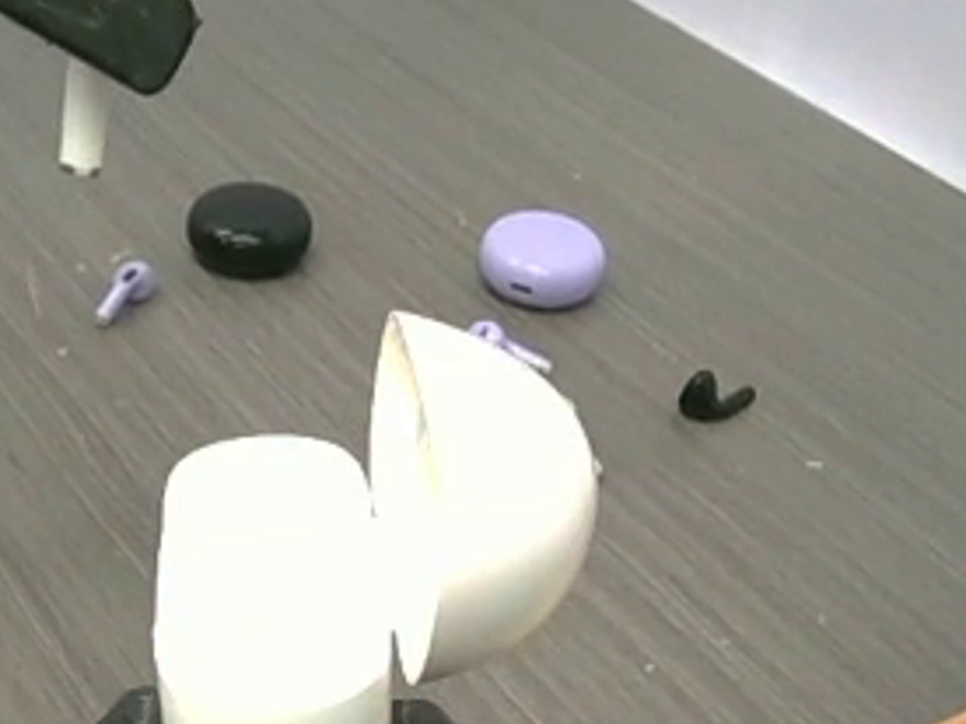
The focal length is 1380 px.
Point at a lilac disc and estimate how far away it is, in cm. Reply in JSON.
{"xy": [540, 257], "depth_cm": 52.2}
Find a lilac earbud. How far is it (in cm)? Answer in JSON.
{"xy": [134, 281], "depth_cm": 51.0}
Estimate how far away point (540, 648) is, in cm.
40.3
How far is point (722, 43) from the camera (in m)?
0.75
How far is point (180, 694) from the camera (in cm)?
11.4
